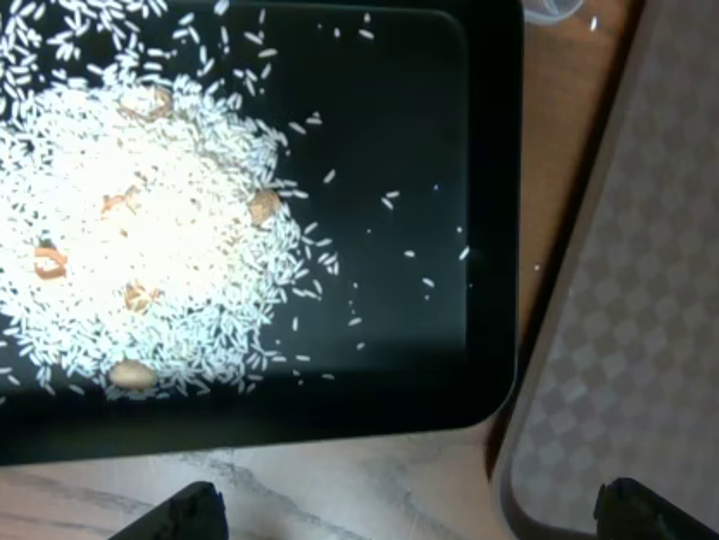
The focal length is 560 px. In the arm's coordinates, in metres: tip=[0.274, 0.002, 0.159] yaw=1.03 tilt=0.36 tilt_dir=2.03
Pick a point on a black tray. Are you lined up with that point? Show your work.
Black tray: pixel (412, 94)
Where the gripper would land: (333, 330)
Gap right in the picture: about 0.036 m
Gap up in the picture: about 0.105 m
Picture right, in the arm's axes = (cos(yaw), sin(yaw)) = (cos(1.03), sin(1.03)) = (0.515, 0.857)
Picture up, in the arm's axes = (-sin(yaw), cos(yaw)) = (-0.857, 0.515)
Move = gap right * picture right + gap up * picture up = 0.036 * (0.515, 0.857) + 0.105 * (-0.857, 0.515) = (-0.071, 0.085) m
New position = tip + move = (0.274, 0.002) + (-0.071, 0.085) = (0.203, 0.087) m
Distance to move = sqrt((-0.071)^2 + 0.085^2) = 0.111 m
Lined up (within 0.02 m)? 0.111 >= 0.02, so no
